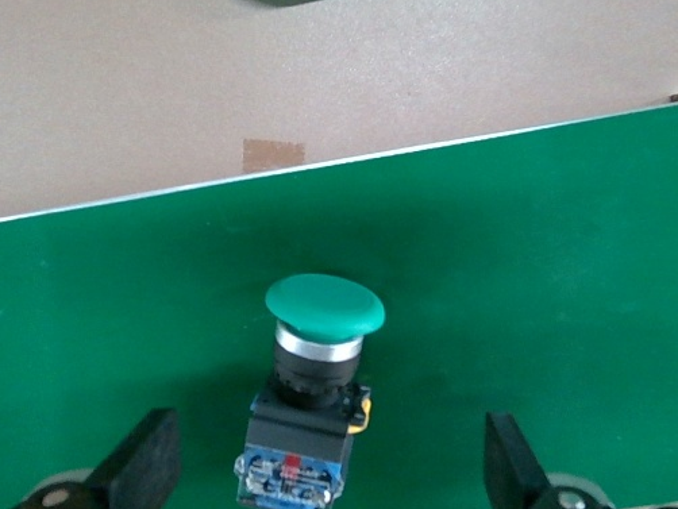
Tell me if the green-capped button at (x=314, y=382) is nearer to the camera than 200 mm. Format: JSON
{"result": true}
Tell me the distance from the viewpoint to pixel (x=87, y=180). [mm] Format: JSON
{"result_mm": 259}
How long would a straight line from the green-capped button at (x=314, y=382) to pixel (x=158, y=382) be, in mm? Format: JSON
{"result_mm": 68}
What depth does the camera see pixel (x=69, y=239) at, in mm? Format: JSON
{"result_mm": 191}
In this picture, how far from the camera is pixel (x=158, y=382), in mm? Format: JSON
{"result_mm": 200}
